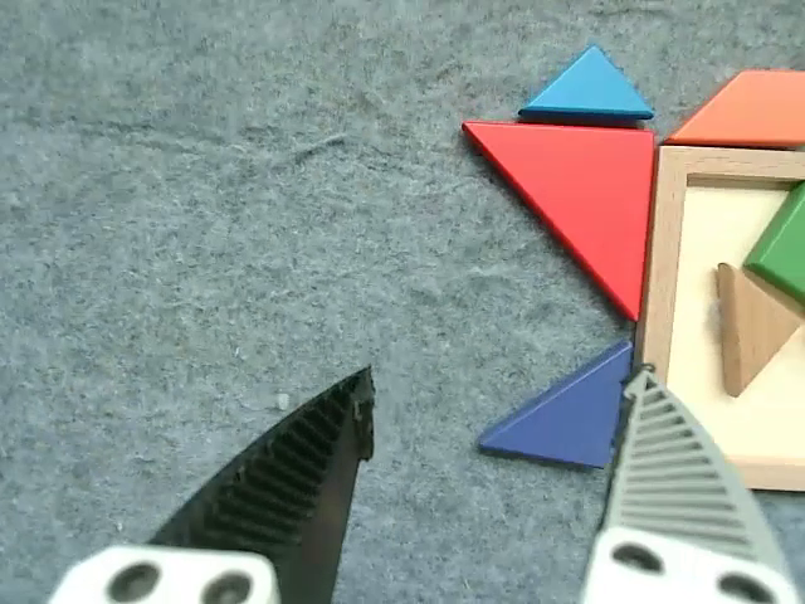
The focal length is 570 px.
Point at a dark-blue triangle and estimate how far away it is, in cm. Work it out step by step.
Position in the image: (566, 417)
Edges: (550, 388), (601, 467)
Size in pixels = sqrt((601 - 550)^2 + (467 - 388)^2) = 94 px
Actual size: about 3.4 cm
Depth = focal length * actual size / size in pixels = 570 * 3.4 / 94 = 20.6 cm
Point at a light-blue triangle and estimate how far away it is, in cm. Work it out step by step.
Position in the image: (590, 95)
Edges: (586, 115), (588, 48)
Size in pixels = sqrt((588 - 586)^2 + (115 - 48)^2) = 67 px
Actual size: about 2.3 cm
Depth = focal length * actual size / size in pixels = 570 * 2.3 / 67 = 19.6 cm
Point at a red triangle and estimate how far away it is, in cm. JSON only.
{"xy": [579, 203], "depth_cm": 20.5}
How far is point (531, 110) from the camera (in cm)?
20.7
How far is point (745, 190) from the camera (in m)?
0.210
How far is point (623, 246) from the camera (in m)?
0.205
